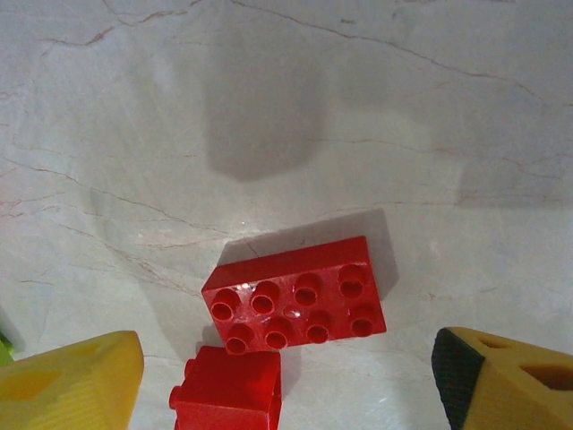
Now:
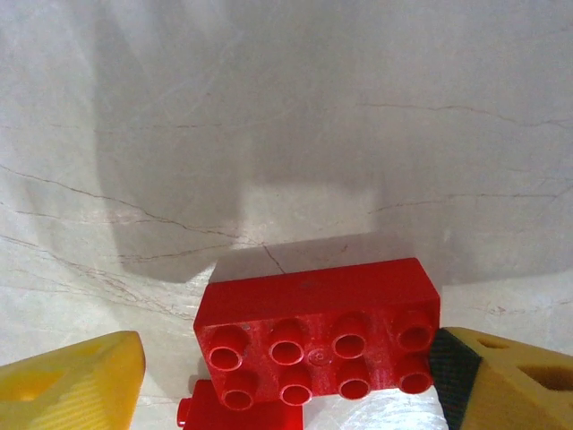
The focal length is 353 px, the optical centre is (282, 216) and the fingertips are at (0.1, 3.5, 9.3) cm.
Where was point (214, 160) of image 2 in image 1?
[209, 178]
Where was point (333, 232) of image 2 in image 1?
[293, 229]
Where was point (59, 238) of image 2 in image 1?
[109, 232]
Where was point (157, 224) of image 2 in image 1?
[172, 222]
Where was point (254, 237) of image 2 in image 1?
[238, 233]
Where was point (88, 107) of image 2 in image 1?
[130, 145]
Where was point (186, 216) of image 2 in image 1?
[192, 217]
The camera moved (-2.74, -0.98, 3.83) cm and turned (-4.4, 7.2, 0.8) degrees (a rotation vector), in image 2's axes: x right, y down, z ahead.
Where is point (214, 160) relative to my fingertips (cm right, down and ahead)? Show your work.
Same point in image 1: (209, 178)
Lens distortion: small
With the camera's turn undone = (209, 178) rotated by (4.4, -7.2, -0.8) degrees = (159, 150)
Shift in x = 159 - 214 = -55 px
Pixels from centre = 159 - 282 = -123 px
Depth = (focal length * move right - pixels from centre * move ahead) / shift = (353 * (-2.74) - (-123) * 3.83) / (-55) = (-967.22 - (-471.09)) / (-55) = -496.13 / (-55) = 9.0 cm
Right of the camera = (x - centre x) * depth / focal length = (214 - 282) * 9.0 / 353 = -1.7 cm
Down from the camera = (y - centre y) * depth / focal length = (160 - 216) * 9.0 / 353 = -1.4 cm
From the fingertips = (right, down, depth) - fingertips = (-1.7, -1.4, 9.0) - (0.1, 3.5, 9.3) = (-1.8, -4.9, -0.3) cm
Between the fingers? no
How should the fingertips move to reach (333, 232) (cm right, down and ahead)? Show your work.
Same point in image 1: (293, 229)
Lens distortion: small
With the camera's turn undone = (293, 229) rotated by (4.4, -7.2, -0.8) degrees = (249, 202)
Shift in x = 249 - 333 = -84 px
Pixels from centre = 249 - 282 = -33 px
Depth = (focal length * move right - pixels from centre * move ahead) / shift = (353 * (-2.74) - (-33) * 3.83) / (-84) = (-967.22 - (-126.39)) / (-84) = -840.83 / (-84) = 10.0 cm
Right of the camera = (x - centre x) * depth / focal length = (333 - 282) * 10.0 / 353 = 1.4 cm
Down from the camera = (y - centre y) * depth / focal length = (232 - 216) * 10.0 / 353 = 0.5 cm
From the fingertips = (right, down, depth) - fingertips = (1.4, 0.5, 10.0) - (0.1, 3.5, 9.3) = (1.3, -3.0, 0.7) cm
Between the fingers? no
